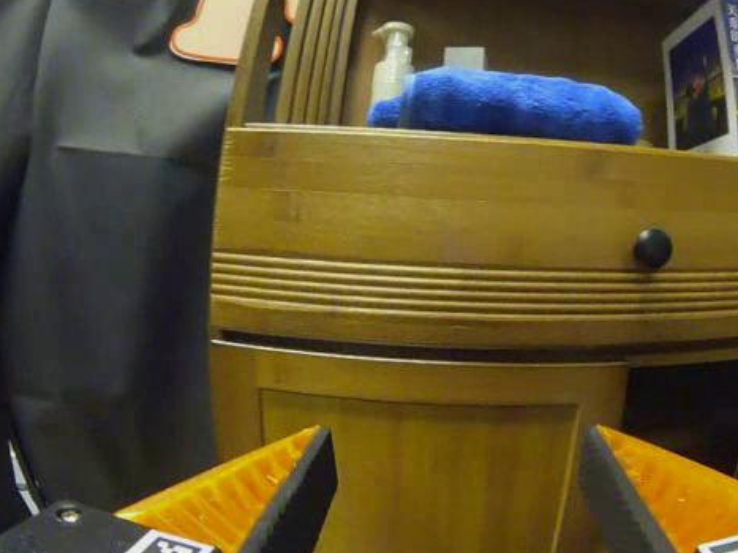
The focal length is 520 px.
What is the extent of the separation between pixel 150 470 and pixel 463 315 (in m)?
0.644

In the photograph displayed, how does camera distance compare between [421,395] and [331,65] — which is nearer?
[421,395]

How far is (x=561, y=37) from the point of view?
607 mm

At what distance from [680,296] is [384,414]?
20.9 cm

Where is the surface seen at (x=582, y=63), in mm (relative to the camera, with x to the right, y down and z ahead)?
(295, -338, 605)

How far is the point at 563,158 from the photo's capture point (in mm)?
287

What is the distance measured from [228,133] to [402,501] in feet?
0.998

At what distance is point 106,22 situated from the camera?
0.591m

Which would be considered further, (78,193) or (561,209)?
(78,193)

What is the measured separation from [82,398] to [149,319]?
16.7 cm

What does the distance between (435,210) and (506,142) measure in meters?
0.066

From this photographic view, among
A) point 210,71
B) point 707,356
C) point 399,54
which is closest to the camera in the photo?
point 707,356

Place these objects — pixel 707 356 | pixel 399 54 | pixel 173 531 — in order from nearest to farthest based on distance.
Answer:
pixel 173 531, pixel 707 356, pixel 399 54

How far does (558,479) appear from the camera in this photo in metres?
0.311

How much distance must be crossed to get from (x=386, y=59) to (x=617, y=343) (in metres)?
0.429

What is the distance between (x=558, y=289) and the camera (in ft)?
0.954

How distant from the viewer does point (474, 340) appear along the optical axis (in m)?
0.299

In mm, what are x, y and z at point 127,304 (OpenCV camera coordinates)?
(-333, 53, 640)

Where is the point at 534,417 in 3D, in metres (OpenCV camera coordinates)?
(0.103, 0.108, 0.305)

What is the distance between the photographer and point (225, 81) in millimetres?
666

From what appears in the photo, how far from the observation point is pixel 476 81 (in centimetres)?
32.0

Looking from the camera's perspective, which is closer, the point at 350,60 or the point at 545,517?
the point at 545,517

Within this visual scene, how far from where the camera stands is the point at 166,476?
701 millimetres
